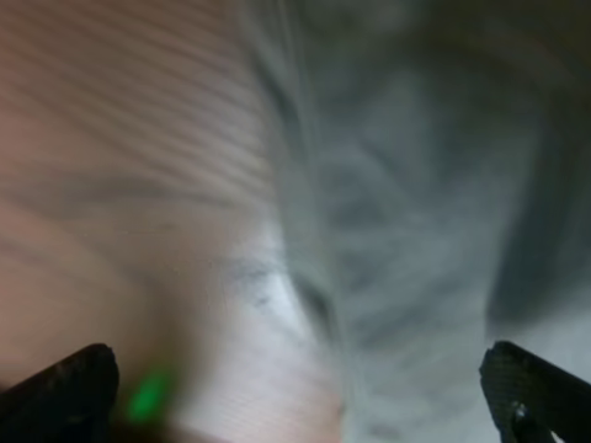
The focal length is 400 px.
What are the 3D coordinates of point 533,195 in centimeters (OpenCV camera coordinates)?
(8.9, -1.0, 14.7)

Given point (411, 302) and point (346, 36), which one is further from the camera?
point (411, 302)

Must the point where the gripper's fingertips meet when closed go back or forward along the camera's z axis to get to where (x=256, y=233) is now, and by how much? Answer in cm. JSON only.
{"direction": "forward", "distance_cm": 7.7}

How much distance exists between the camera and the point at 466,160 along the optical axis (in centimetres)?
14.5

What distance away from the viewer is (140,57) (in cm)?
14.4

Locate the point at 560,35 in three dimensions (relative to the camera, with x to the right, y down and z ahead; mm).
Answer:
(83, -58, 122)

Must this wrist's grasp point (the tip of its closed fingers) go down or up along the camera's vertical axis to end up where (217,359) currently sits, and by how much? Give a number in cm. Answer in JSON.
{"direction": "down", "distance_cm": 4.0}

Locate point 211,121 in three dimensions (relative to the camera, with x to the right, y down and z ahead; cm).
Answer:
(-3.2, -3.8, 15.2)

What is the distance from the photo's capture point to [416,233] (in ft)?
0.53

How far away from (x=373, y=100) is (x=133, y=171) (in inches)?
3.97

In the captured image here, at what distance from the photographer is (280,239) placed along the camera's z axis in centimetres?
17.2

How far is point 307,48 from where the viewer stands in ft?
0.44

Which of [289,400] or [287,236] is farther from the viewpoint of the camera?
[289,400]

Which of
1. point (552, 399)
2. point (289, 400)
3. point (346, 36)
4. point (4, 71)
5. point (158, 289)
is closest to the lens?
point (552, 399)

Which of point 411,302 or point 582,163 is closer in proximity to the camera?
point 582,163

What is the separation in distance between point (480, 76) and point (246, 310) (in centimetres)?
14.0

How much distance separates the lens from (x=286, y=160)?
0.15 m

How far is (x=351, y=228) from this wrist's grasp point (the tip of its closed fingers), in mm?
80

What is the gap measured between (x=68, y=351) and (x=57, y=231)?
0.08m

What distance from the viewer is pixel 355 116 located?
14.3 cm

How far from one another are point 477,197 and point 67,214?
17.6cm

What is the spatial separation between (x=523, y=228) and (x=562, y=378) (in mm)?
96

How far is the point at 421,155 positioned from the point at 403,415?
14.7 cm

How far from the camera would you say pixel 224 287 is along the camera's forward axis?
0.621 feet

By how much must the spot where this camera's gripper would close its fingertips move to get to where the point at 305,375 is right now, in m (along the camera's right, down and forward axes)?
(0.005, 0.048, 0.116)

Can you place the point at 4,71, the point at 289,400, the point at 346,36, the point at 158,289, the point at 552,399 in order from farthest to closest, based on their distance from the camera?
the point at 289,400
the point at 158,289
the point at 4,71
the point at 346,36
the point at 552,399

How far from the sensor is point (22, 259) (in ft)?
0.65
